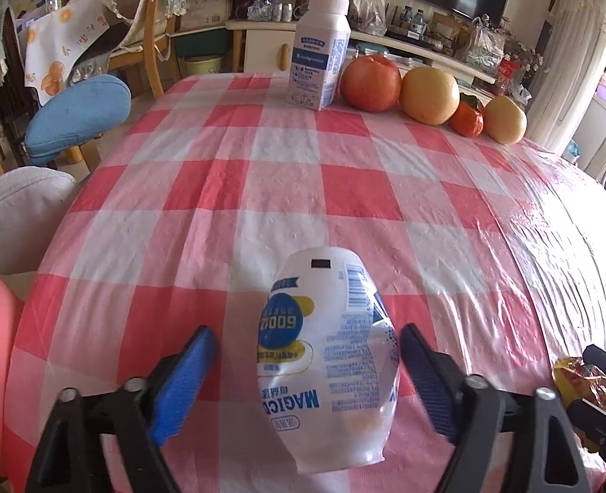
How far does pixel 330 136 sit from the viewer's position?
237mm

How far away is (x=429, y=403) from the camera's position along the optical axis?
2.97 inches

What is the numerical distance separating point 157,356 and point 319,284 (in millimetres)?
85

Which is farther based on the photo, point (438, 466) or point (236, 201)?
point (236, 201)

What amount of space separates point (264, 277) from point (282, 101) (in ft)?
0.759

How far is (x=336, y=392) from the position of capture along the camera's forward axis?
0.085m

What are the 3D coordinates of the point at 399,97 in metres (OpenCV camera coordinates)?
(0.118, -0.186, 0.282)

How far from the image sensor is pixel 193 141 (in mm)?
215

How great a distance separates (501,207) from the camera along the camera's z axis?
21.2cm

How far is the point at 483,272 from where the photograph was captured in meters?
0.159

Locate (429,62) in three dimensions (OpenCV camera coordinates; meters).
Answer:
(0.660, -0.990, 1.068)

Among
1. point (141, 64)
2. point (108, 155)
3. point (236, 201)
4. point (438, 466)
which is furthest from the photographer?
point (141, 64)

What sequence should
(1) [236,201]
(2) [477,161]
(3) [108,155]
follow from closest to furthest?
(1) [236,201], (3) [108,155], (2) [477,161]

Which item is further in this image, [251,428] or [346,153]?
[346,153]

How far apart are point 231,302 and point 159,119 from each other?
0.237 m

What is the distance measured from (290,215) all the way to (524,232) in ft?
0.734

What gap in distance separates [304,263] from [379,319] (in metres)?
0.040

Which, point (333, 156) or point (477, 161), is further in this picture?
point (477, 161)

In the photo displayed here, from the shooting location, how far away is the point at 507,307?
143 millimetres

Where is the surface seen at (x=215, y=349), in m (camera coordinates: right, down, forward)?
(-0.040, 0.047, 0.113)

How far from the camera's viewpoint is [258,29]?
926 millimetres

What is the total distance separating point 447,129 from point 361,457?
368mm

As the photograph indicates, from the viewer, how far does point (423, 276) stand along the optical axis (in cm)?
15.2
